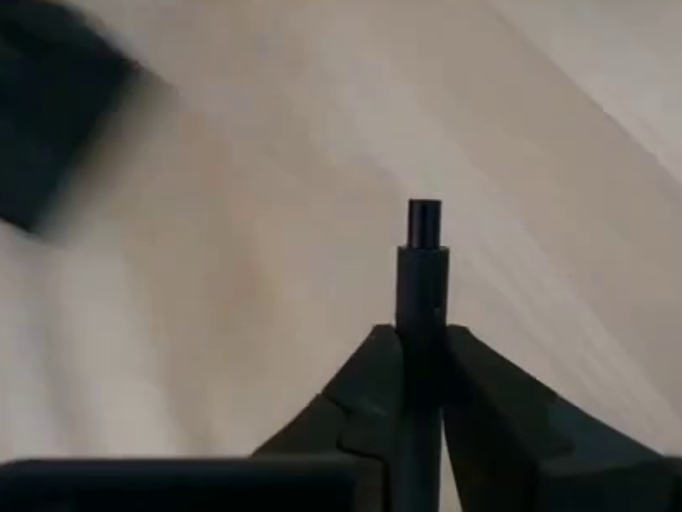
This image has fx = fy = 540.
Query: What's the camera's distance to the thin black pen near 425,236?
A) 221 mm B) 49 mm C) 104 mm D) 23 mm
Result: C
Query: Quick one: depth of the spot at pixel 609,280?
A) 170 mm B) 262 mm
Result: A
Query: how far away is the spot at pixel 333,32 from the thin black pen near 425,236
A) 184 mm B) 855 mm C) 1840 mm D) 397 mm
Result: A
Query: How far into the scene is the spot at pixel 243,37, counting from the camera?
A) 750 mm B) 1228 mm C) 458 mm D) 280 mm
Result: D
